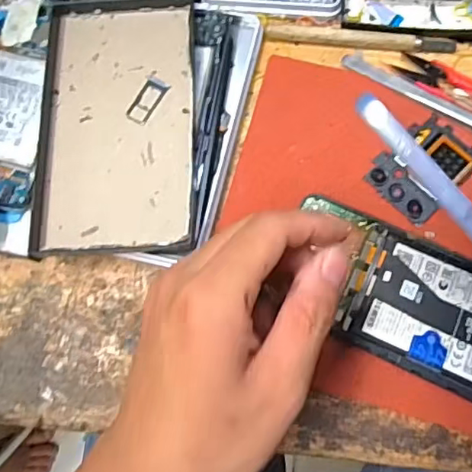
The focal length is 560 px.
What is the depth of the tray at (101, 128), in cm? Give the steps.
Opposite edges: (121, 2), (114, 253)
Physical span ≈ 16.1 cm
Span in pixels = sqrt((121 - 114)^2 + (253 - 2)^2) = 251 px
Distance from the camera = focal length * physical span / span in pixels = 560 * 16.1 / 251 = 35.9 cm
